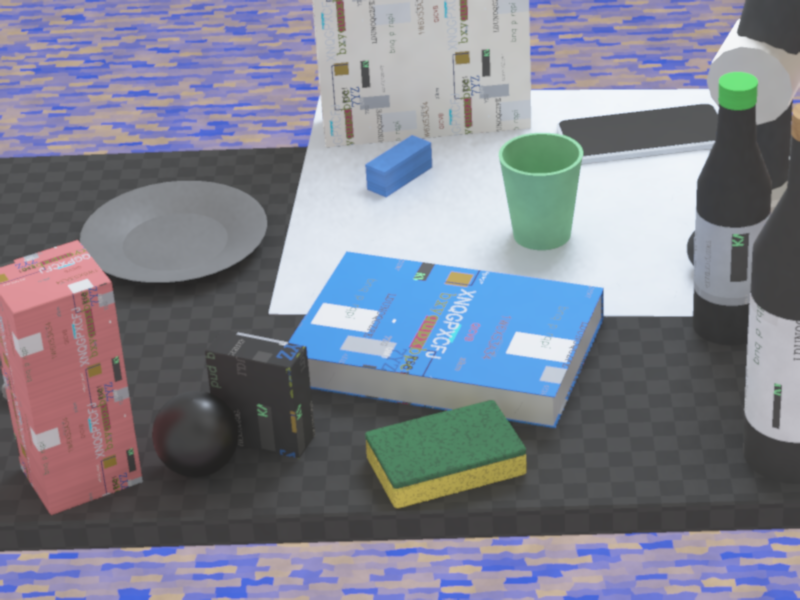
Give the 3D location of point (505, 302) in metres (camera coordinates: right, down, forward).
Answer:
(0.088, 0.002, 1.793)

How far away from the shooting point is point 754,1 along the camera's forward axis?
181.2 centimetres

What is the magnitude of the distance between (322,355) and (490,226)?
273 mm

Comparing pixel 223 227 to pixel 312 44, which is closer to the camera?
pixel 223 227

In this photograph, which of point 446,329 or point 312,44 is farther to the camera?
point 312,44

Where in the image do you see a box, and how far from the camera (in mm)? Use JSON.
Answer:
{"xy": [66, 377], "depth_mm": 1590}

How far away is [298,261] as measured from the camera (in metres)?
1.918

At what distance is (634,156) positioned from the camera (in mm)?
2030

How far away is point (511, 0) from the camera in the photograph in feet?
6.591

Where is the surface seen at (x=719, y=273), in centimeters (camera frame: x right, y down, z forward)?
(25.8, -2.1, 174.2)

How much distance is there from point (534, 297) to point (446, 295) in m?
0.074

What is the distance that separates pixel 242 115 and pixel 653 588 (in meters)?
1.371

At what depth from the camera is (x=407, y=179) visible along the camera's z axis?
6.607ft

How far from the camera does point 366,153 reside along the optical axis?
2.066m

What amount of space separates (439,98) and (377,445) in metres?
0.509

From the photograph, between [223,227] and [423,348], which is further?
[223,227]

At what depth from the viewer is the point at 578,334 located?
5.742 ft

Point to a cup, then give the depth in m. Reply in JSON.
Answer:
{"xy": [541, 187], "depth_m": 1.863}

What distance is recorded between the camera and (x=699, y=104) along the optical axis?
2.093 metres
